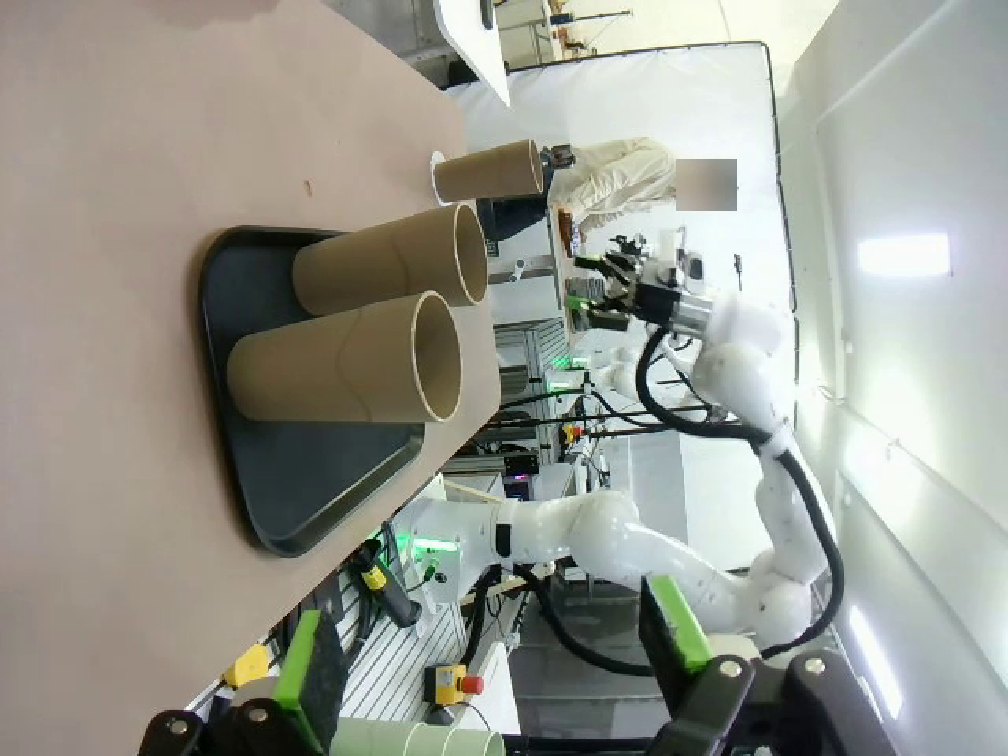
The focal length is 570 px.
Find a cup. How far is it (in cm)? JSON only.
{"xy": [383, 361], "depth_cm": 33.5}
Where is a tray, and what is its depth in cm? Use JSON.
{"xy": [303, 476], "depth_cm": 48.2}
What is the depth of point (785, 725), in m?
0.083
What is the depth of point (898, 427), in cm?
269.1
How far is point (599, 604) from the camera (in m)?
4.271
